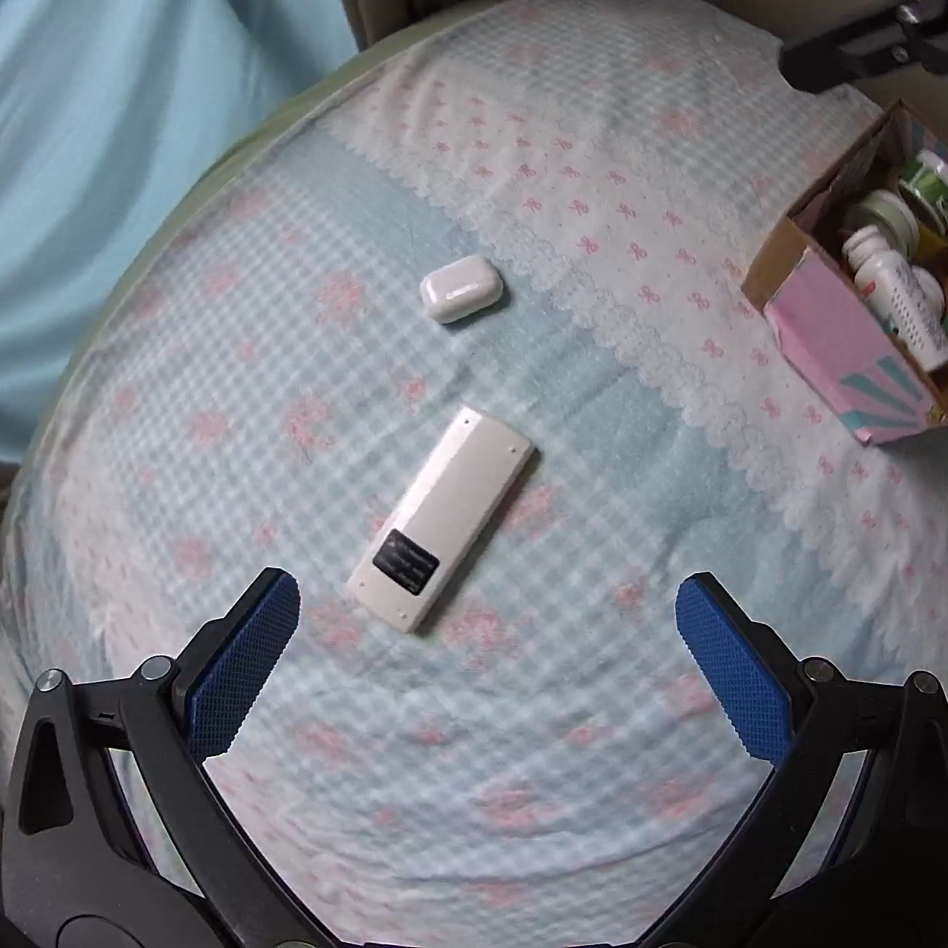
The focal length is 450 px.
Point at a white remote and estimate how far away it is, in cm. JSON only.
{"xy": [442, 518], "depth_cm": 28.5}
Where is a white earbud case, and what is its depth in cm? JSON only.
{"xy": [461, 288], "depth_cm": 30.7}
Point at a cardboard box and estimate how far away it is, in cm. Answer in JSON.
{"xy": [847, 364], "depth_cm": 22.8}
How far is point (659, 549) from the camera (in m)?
0.273
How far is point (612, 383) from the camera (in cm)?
29.7
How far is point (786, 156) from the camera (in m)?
0.295
